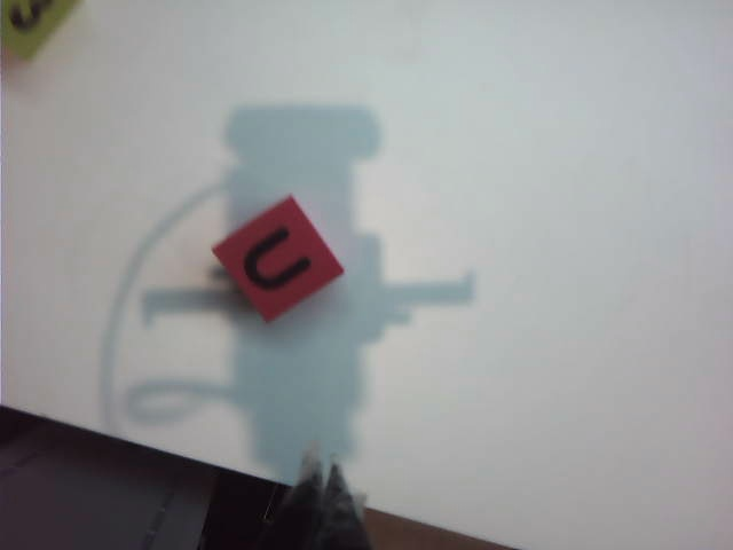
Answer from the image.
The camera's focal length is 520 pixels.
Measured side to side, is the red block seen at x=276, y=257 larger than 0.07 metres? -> no
